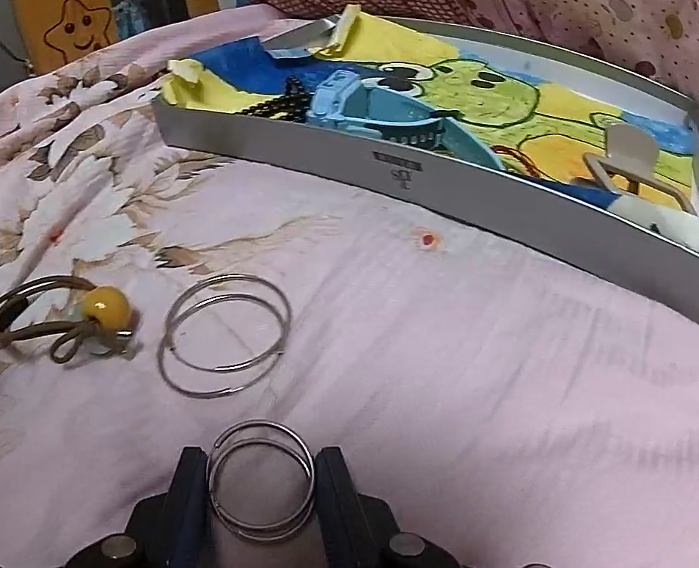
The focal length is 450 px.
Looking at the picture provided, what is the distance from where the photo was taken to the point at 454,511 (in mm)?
105

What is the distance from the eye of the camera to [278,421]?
12.4 centimetres

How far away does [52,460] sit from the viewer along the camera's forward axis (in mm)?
108

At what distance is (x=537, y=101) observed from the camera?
0.306 metres

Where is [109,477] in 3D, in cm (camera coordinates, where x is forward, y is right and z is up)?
(10.6, -6.7, -5.4)

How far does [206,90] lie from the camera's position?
302 mm

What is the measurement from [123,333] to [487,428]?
12.3 centimetres

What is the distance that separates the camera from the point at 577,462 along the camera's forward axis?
0.370ft

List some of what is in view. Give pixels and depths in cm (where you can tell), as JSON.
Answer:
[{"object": "tray", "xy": [415, 181], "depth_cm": 19.8}, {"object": "blue watch", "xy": [386, 119]}]

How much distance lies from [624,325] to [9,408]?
0.754 feet

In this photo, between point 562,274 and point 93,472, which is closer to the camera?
point 93,472

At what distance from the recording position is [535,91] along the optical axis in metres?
0.320

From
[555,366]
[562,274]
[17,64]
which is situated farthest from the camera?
[17,64]

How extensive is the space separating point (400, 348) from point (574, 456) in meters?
0.066

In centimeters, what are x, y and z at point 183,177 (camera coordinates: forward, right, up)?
(23.8, -9.1, 6.2)

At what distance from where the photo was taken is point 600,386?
132mm

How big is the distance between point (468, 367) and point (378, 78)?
280 millimetres

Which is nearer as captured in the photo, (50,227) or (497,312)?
(497,312)
